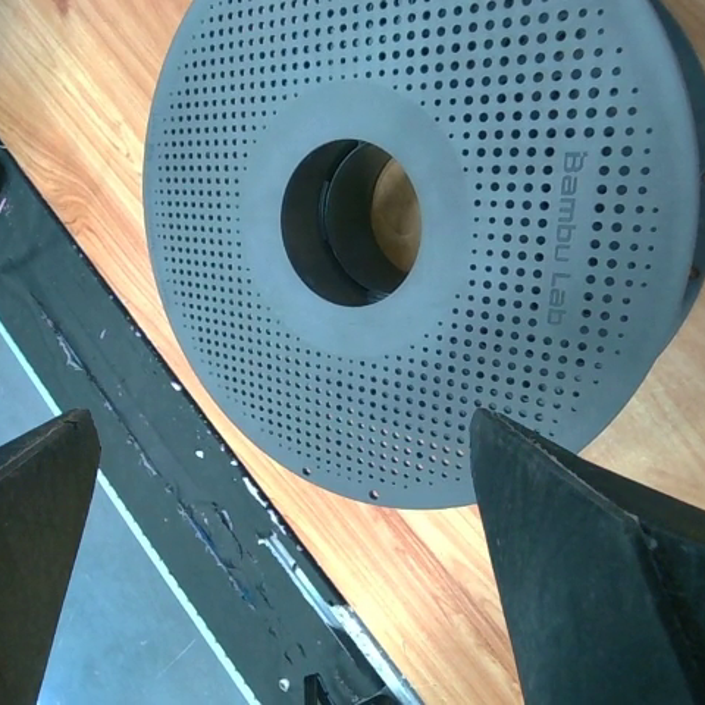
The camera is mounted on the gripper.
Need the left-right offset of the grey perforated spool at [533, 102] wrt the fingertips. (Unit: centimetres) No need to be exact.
right 7 centimetres
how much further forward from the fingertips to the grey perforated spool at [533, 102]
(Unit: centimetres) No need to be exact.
7 centimetres
